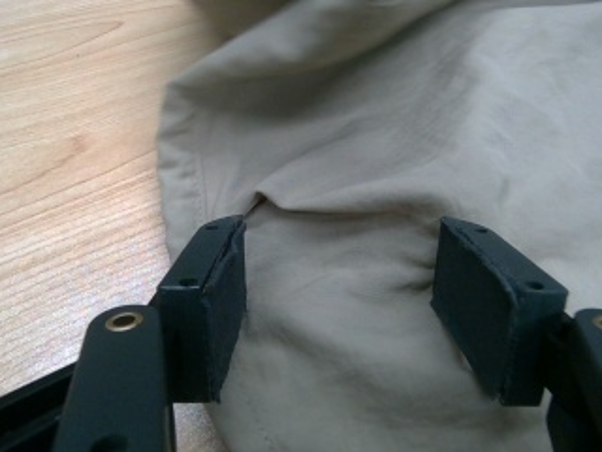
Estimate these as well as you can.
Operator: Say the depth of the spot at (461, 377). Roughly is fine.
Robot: Around 8cm.
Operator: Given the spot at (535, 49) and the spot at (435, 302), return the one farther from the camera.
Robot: The spot at (535, 49), by depth.
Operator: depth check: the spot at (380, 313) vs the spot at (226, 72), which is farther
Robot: The spot at (226, 72).
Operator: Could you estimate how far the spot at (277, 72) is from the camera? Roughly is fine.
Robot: The spot at (277, 72) sits about 12cm away.
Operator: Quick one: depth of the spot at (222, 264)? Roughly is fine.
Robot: Somewhere near 8cm.
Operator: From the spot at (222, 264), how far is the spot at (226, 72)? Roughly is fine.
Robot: About 6cm apart.
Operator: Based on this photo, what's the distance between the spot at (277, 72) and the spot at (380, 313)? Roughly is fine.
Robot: Approximately 7cm.
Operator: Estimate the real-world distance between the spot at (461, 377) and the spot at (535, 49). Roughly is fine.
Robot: Somewhere around 12cm.
